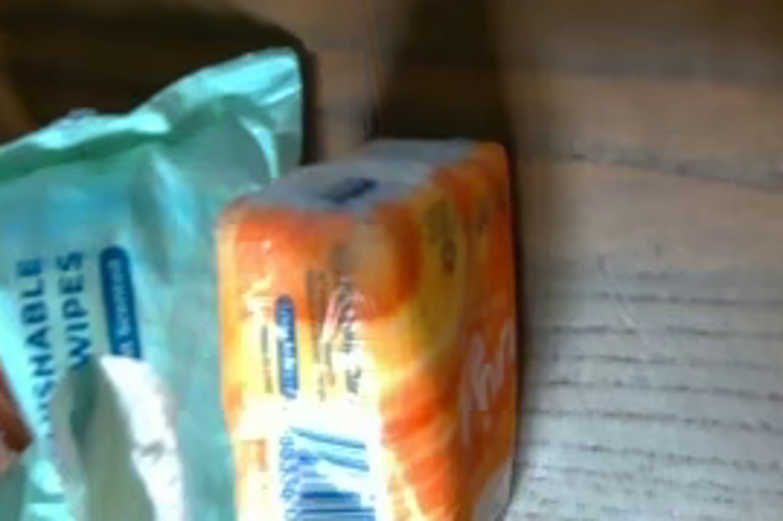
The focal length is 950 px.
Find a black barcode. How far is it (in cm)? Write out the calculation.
Pixel: (327, 487)
Edge pixels: (286, 515), (376, 506)
Size in the image = √((376 - 286)² + (515 - 506)²) = 90 px
Physical size ≈ 1.2 cm
Distance = focal length · physical size / size in the image = 950 · 1.2 / 90 = 12.7 cm
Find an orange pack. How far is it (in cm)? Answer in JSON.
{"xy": [368, 251], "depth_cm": 11.5}
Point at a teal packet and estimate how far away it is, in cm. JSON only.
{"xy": [56, 240], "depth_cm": 14.6}
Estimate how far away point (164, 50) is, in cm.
17.3
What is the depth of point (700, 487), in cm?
16.3
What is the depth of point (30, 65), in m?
0.184
